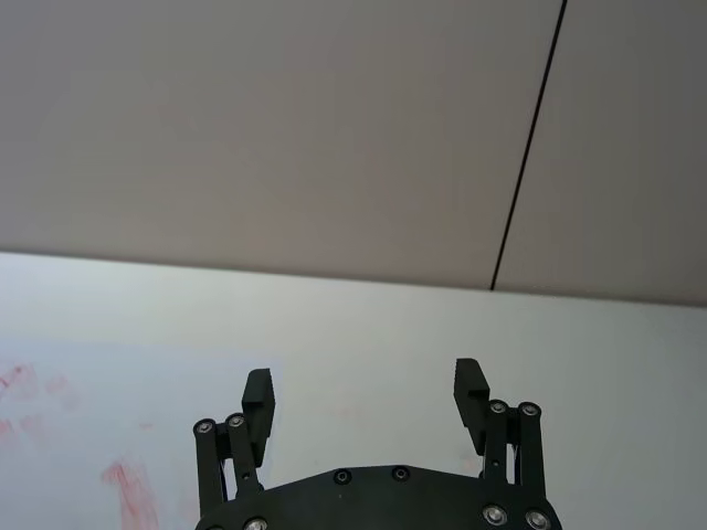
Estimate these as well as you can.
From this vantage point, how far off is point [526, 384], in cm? Depth: 37 cm.
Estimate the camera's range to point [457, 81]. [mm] About 418 mm.
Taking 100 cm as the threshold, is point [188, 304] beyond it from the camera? no
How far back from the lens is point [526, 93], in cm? Roughly 42 cm from the viewpoint.
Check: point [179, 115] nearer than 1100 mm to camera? yes
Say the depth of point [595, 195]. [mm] Close to 467 mm.
